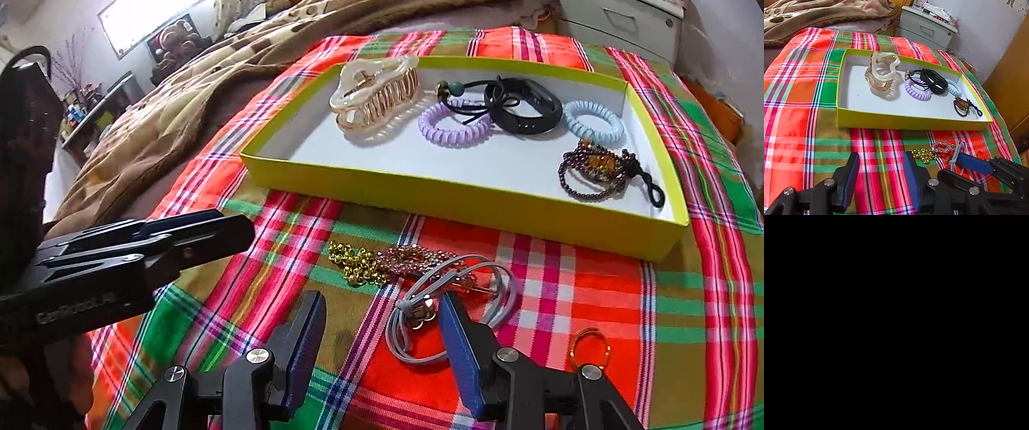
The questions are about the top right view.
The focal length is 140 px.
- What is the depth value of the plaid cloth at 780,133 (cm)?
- Roughly 11.9 centimetres
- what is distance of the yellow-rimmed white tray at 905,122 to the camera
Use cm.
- Roughly 16.9 centimetres
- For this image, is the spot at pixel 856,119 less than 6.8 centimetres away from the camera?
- No
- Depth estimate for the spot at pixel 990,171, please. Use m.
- Roughly 0.141 metres
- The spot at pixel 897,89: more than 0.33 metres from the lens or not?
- No
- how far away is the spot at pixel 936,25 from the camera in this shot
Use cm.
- Roughly 79.8 centimetres
